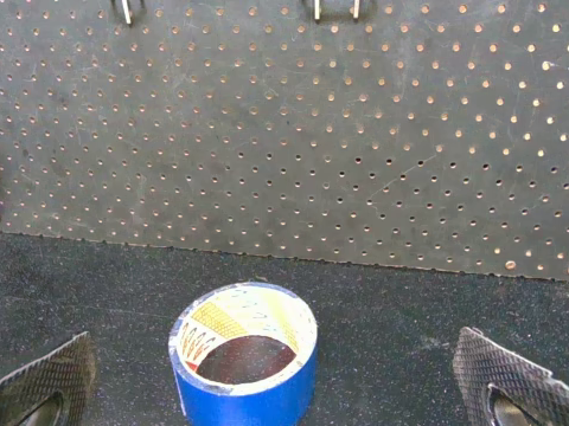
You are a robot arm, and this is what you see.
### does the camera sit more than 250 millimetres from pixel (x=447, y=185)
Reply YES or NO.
YES

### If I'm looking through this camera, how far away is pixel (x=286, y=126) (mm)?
approximately 330 millimetres

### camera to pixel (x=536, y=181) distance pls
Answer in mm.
approximately 317 millimetres

